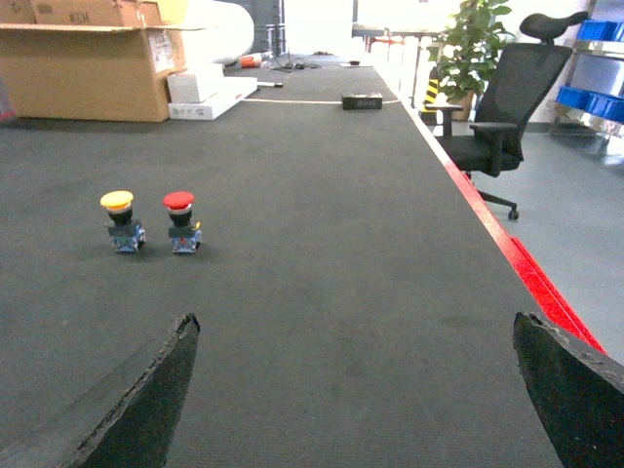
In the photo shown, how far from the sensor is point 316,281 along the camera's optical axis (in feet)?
1.607

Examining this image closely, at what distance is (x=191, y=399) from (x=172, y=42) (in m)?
1.169

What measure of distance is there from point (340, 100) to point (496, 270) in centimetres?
111.1

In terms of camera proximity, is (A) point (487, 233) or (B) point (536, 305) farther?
(A) point (487, 233)

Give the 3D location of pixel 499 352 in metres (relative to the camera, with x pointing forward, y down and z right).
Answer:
(0.393, 0.109, 0.181)

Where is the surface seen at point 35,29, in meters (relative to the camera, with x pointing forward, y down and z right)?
(1.005, -0.552, -0.727)

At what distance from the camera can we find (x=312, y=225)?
2.027 ft

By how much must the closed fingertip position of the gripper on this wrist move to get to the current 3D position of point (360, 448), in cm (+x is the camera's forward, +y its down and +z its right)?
(20.6, 13.7, 2.3)

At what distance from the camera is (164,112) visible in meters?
1.161

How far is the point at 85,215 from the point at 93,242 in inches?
3.99

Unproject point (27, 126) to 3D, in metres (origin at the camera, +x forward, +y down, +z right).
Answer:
(1.116, -0.337, -0.832)

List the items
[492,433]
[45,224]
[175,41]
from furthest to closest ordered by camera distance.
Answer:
[175,41] → [45,224] → [492,433]

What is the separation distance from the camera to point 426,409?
0.336 meters

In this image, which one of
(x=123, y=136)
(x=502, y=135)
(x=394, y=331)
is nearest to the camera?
(x=394, y=331)

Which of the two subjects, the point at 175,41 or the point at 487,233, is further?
the point at 175,41

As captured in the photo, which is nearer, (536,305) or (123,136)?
(536,305)

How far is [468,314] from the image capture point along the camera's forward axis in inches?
17.36

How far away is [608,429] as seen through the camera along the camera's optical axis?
0.240 feet

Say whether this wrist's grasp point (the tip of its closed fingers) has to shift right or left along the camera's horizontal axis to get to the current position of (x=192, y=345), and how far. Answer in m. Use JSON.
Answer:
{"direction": "left", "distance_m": 0.040}

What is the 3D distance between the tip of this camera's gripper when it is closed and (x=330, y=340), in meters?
0.310

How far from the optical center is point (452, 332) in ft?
1.362

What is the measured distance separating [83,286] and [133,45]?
2.774ft

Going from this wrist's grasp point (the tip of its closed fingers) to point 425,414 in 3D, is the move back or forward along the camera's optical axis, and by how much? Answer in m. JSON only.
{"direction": "forward", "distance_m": 0.230}

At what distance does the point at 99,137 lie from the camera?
1.018 m

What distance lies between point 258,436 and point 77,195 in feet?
1.996

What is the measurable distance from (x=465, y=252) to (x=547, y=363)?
0.496 meters

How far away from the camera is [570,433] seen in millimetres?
82
